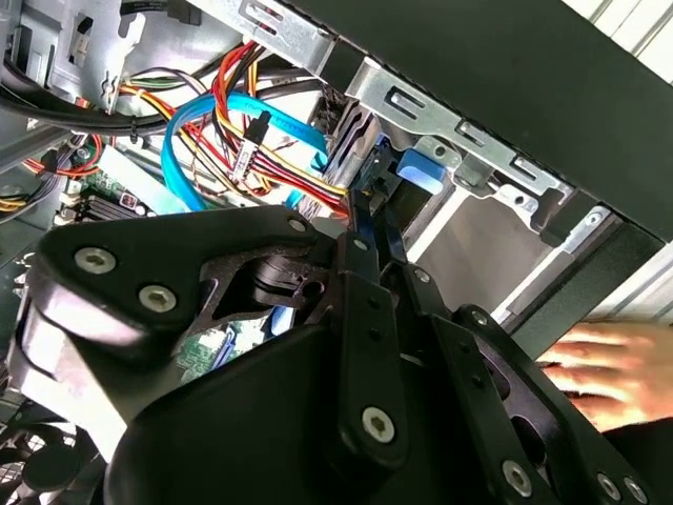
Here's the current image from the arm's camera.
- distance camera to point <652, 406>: 14.1 inches
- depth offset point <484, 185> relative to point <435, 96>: 1.3 inches
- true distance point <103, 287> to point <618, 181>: 5.8 inches
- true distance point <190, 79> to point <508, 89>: 7.9 inches
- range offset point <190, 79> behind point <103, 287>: 7.4 inches
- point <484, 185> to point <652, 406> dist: 13.4 inches
